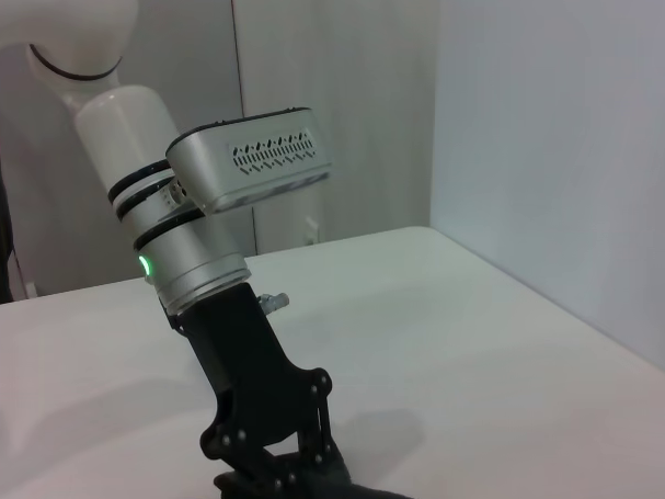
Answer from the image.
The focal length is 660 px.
Could you work out the distance between pixel (503,133) and pixel (294,47)? I need it in centimeters. No need to be exact. Say it as you would aloud.
Answer: ninety-six centimetres
Find which of pixel (503,133) and pixel (162,238) lies farther from the camera.
Answer: pixel (503,133)
distance from camera to pixel (9,99)? I need it in centimeters. No need to be exact. Say it as you would aloud.
Answer: one hundred sixty-six centimetres
When you look at this photo, can you tell me which of the two, pixel (294,47) or pixel (3,346), is positioned farther away from the camera that took it?
Answer: pixel (294,47)
Looking at this photo, what's the depth of pixel (348,184)? I need it in centimeters. No need to be exact. Say it as you would aloud.
Answer: one hundred forty-three centimetres
